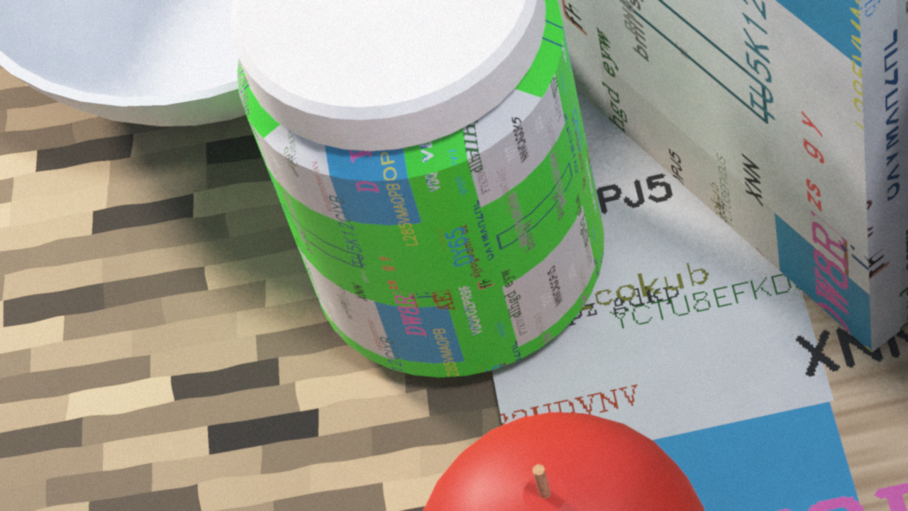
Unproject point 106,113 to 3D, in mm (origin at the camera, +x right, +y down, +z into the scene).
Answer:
(-93, -38, 597)

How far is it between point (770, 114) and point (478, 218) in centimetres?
7.2

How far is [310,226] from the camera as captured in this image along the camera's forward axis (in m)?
0.529

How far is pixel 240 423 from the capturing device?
1.890ft

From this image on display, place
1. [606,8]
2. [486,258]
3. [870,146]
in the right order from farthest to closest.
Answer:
1. [606,8]
2. [486,258]
3. [870,146]

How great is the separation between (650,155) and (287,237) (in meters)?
0.101

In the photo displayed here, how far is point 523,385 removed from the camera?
565mm

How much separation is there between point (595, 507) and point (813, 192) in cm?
10.0

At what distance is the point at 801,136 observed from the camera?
1.675 ft

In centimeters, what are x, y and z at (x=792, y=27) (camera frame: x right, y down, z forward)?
(7.3, -4.9, 48.0)

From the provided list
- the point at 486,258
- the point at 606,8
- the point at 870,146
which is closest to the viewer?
the point at 870,146

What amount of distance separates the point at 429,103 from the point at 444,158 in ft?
0.056

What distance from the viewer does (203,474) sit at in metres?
0.569

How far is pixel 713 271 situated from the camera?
1.888 feet

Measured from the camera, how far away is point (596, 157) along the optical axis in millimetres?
603

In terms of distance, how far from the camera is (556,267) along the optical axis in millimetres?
547

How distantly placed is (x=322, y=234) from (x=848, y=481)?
0.454 ft

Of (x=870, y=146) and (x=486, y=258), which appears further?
(x=486, y=258)

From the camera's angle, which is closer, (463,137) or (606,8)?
(463,137)

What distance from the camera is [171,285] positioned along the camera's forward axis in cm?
60.6

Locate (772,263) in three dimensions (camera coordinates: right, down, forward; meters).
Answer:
(0.081, 0.002, 0.573)

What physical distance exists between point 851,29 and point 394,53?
0.100 metres
